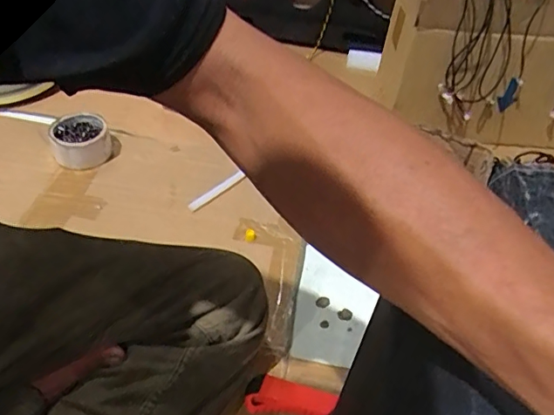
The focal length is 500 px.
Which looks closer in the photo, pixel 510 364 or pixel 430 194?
pixel 510 364

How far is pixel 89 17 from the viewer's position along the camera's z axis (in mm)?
231

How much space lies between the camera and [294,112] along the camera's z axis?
23.5 cm

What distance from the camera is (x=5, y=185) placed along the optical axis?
2.517 feet

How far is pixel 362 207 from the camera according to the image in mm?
207

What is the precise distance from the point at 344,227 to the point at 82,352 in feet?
1.05

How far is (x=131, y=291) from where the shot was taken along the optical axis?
47.8cm

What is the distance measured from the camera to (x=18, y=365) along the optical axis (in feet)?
1.38

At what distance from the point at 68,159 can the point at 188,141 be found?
19.7 centimetres

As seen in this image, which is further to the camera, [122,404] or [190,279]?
[190,279]

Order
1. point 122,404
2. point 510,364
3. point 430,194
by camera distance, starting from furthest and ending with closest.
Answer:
point 122,404
point 430,194
point 510,364

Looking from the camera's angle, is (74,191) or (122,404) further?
(74,191)

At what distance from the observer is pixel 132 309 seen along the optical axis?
0.46m

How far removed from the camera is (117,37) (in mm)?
226

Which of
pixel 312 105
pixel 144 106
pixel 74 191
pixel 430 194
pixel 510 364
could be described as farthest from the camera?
pixel 144 106

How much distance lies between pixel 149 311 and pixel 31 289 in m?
0.10

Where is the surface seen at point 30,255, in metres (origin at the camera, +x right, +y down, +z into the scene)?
(-0.234, 0.046, 0.473)

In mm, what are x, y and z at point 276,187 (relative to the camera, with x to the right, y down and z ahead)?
(0, -10, 249)

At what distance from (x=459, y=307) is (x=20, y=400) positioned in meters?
0.38

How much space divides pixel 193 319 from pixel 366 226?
306mm

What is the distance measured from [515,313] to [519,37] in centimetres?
77.1

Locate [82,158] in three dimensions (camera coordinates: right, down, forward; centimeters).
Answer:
(-30.1, -7.6, 77.3)

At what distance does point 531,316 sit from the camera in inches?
6.73
